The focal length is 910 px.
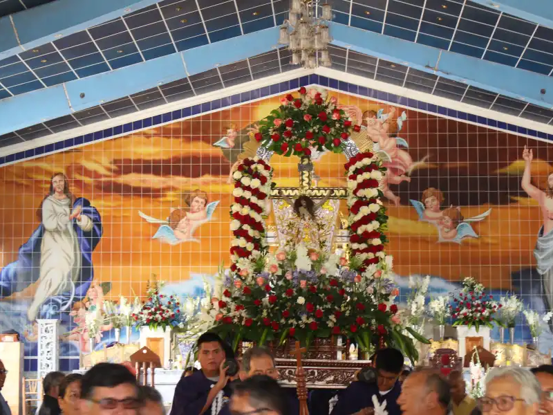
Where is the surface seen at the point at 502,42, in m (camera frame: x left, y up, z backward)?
(-3.31, 2.41, -13.23)

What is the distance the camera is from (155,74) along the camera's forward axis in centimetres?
1467

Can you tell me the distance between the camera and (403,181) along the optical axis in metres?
16.1

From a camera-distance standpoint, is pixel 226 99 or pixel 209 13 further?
pixel 226 99

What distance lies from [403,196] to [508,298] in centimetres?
253

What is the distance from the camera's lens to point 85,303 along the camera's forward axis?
1586 centimetres

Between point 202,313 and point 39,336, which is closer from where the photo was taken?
point 202,313

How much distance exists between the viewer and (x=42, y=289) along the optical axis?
1595cm

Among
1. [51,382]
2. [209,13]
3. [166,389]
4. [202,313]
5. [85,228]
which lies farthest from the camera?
[85,228]

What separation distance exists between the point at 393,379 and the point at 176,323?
9.49m

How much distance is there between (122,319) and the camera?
1548 centimetres

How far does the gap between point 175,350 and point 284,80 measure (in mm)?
5418

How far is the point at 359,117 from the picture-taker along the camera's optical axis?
1631 cm

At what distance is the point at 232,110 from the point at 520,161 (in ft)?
17.1

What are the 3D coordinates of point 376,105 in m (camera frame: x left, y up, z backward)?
(-1.81, 1.84, -16.37)

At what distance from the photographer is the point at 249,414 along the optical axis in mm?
2901

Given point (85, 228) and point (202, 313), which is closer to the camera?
point (202, 313)

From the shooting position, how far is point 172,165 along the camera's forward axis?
53.5 feet

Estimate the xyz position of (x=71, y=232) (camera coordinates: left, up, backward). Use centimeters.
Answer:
(364, -45, -1613)

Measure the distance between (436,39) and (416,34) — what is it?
328 mm

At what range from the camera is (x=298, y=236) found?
8.62 metres

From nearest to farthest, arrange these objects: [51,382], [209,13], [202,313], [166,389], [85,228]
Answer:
[51,382]
[202,313]
[166,389]
[209,13]
[85,228]

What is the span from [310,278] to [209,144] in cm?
954
